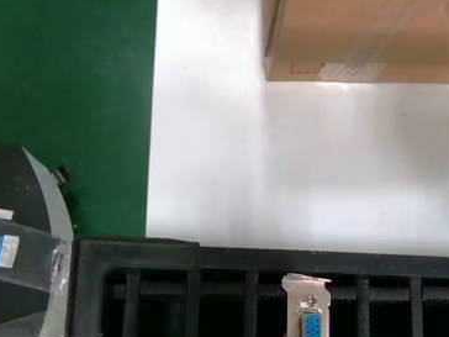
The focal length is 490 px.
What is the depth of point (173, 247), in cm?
31.0
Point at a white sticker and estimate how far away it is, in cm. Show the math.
Position in the image: (5, 252)
Edges: (2, 267), (10, 235)
Size in the image = √((10 - 2)² + (267 - 235)²) = 33 px
Actual size ≈ 5.6 cm
Depth = focal length · actual size / size in the image = 490 · 5.6 / 33 = 83.2 cm
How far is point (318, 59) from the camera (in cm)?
45.3
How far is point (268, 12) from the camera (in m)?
0.43
